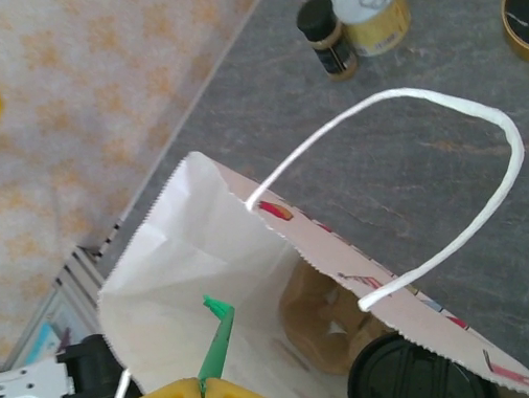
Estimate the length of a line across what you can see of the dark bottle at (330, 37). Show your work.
Actual span ≈ 3.5 cm
Edges: (312, 46), (342, 32)
Span in pixels = √((342 − 312)² + (46 − 32)²) = 33 px
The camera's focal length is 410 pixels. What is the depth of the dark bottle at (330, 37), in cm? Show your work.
Depth = focal length × actual span / span in pixels = 410 × 3.5 / 33 = 43.5 cm
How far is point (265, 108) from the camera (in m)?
0.580
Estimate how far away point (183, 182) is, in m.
0.261
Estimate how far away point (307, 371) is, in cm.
41.1
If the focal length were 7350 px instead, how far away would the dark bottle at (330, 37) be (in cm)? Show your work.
Depth = focal length × actual span / span in pixels = 7350 × 3.5 / 33 = 779.5 cm
